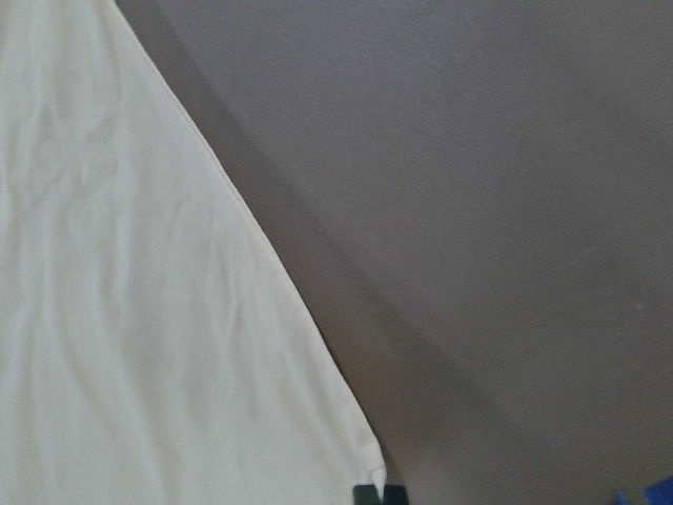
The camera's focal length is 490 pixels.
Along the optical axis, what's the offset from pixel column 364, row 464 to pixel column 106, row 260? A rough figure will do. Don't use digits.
Four centimetres
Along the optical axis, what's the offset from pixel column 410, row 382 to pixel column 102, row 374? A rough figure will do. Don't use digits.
Four centimetres
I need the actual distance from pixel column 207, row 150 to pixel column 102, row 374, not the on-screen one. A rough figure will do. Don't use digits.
Eleven centimetres
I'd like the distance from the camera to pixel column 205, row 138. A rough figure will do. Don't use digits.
Twenty-two centimetres
